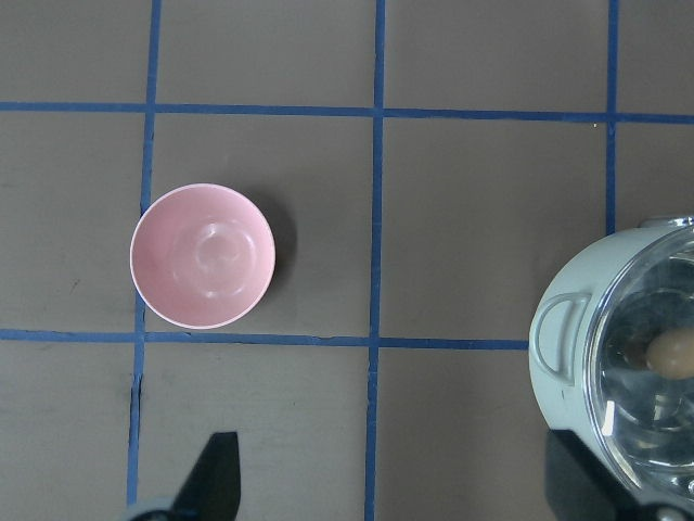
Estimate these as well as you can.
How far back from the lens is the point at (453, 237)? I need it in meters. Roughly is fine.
Measured from the camera, the point at (453, 237) is 0.52 meters away.
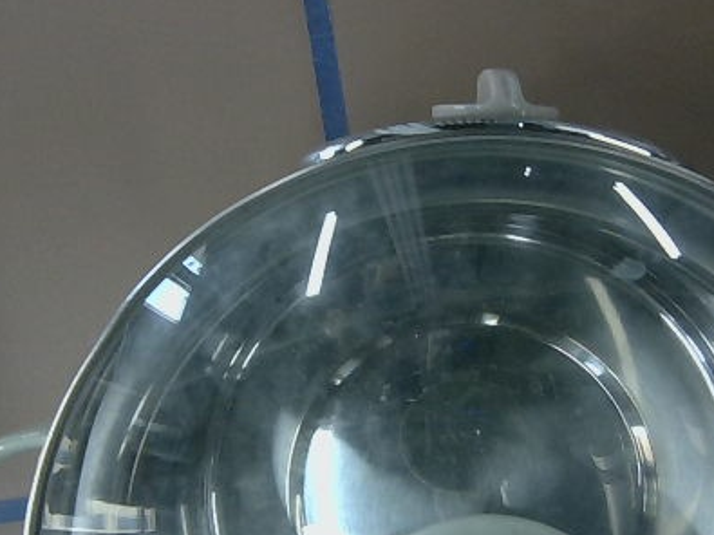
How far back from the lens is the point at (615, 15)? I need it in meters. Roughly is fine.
Measured from the camera, the point at (615, 15) is 0.33 meters away.
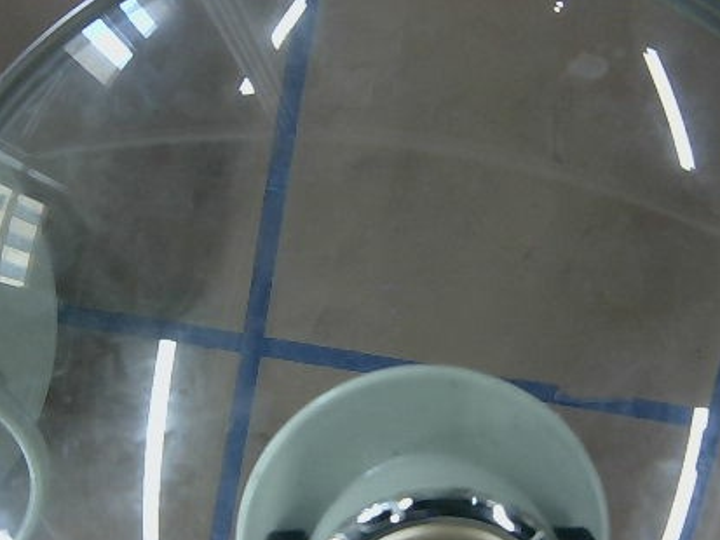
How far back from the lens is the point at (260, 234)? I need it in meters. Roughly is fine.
Measured from the camera, the point at (260, 234) is 0.34 meters away.
